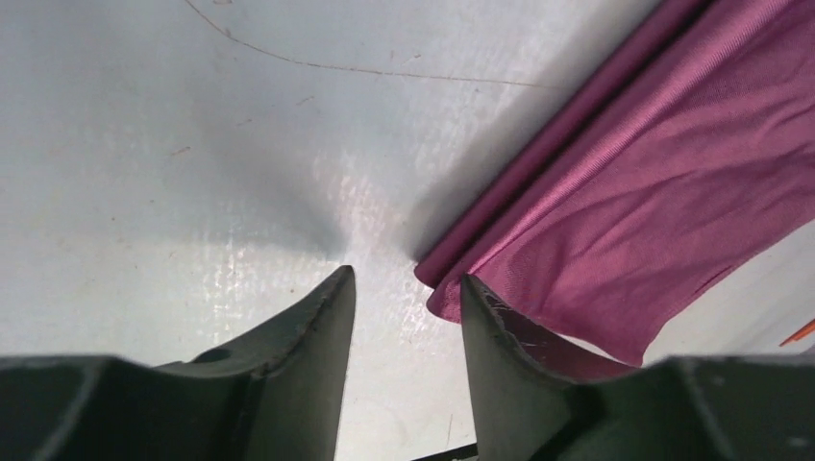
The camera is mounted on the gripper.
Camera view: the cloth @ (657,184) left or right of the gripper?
Right
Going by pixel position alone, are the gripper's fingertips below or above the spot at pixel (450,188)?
Below
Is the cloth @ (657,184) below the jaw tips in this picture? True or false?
False
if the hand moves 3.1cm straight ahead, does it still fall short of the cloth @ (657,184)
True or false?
True
